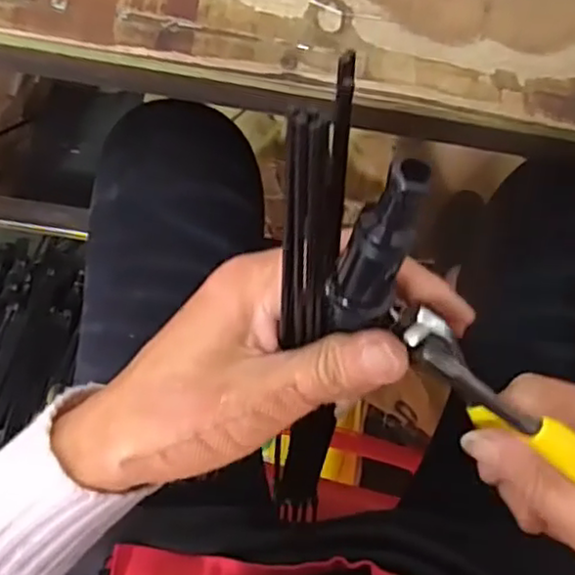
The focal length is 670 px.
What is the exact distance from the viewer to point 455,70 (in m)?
0.371

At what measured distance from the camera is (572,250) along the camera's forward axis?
421 mm

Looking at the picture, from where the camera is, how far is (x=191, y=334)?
0.795ft

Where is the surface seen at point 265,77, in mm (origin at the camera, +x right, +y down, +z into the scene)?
(-12, -117, 375)

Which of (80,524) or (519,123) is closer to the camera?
(80,524)

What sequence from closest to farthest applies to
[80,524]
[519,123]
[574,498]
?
[574,498]
[80,524]
[519,123]

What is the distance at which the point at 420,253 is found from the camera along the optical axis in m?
0.963

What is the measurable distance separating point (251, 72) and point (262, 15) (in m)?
0.034

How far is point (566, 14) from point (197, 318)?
0.293m

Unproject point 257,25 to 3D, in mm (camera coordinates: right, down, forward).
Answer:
(-16, -146, 374)

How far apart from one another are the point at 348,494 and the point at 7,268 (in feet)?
2.185

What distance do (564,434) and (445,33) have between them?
0.809ft

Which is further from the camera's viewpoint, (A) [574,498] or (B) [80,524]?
(B) [80,524]

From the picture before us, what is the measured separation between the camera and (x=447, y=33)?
14.77 inches

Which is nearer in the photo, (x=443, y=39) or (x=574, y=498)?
(x=574, y=498)

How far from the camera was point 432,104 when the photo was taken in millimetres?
370

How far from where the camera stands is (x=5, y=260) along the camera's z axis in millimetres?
1060

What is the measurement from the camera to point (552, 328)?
0.426 metres

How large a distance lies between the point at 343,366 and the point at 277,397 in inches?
0.98

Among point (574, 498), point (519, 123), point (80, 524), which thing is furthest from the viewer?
point (519, 123)

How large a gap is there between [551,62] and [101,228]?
284mm

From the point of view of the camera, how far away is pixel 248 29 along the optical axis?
14.70 inches

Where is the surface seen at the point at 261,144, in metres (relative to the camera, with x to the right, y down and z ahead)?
(-0.040, -0.235, 1.103)
